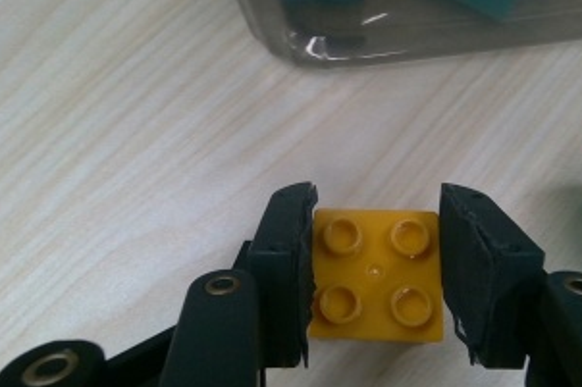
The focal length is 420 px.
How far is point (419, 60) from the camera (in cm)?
14.4
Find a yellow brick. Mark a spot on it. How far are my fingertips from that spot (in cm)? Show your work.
Where the fingertips would meet: at (376, 226), depth ≈ 11.4 cm
Yellow brick: at (376, 247), depth ≈ 9.7 cm
Ahead = object depth − fingertip depth = 9.7 − 11.4 = -1.7 cm
Right of the fingertips ≈ -0.1 cm
Down from the fingertips ≈ 0.4 cm
Straight-line distance = √(ahead² + right² + down²) = √((-1.7)² + (-0.1)² + 0.4²) = 1.7 cm
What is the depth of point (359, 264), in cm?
9.6
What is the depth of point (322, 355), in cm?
11.2
